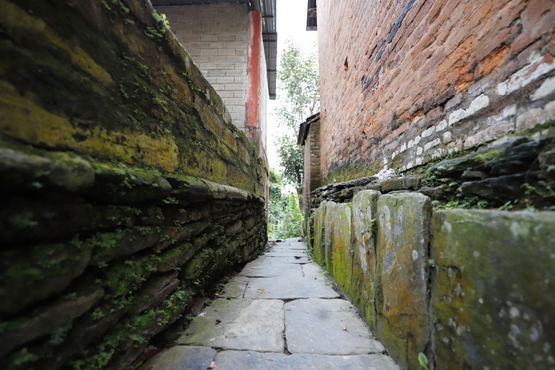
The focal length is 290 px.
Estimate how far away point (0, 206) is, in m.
0.677
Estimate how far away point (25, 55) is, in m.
0.736
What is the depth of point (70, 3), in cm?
81.9
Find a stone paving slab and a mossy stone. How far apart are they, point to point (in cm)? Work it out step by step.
Stone paving slab: at (238, 325), depth ≈ 127.3 cm
Mossy stone: at (365, 252), depth ≈ 128.6 cm
Offset in the image plane ≈ 63.7 cm
Depth offset = 128.6 - 127.3 = 1.3 cm
Straight-line distance = sqrt(offset in the image plane^2 + depth offset^2) = sqrt(63.7^2 + 1.3^2) = 63.7 cm
